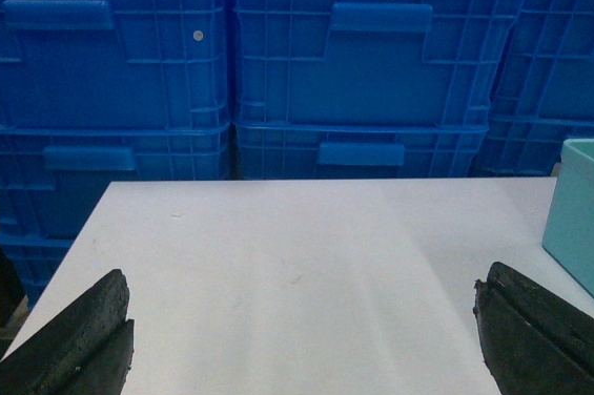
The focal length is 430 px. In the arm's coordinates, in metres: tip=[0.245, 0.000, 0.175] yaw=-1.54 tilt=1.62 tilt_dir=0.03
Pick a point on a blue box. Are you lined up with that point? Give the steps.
Blue box: at (385, 44)
Spot straight below the gripper: below the image
Error right in the image ≈ 0.120 m
Error up in the image ≈ 0.409 m
Image right, in the arm's axes = (cos(yaw), sin(yaw)) = (cos(-1.54), sin(-1.54)) = (0.031, -1.000)
Image up, in the arm's axes = (-sin(yaw), cos(yaw)) = (1.000, 0.031)
Move = error right × image right + error up × image up = 0.120 × (0.031, -1.000) + 0.409 × (1.000, 0.031) = (0.413, -0.107) m
Goal = tip + move = (0.245, 0.000) + (0.413, -0.107) = (0.658, -0.107) m
Length of the move = √(0.413² + (-0.107)²) = 0.427 m
Lined up (within 0.02 m)? 0.427 ≥ 0.02, so no
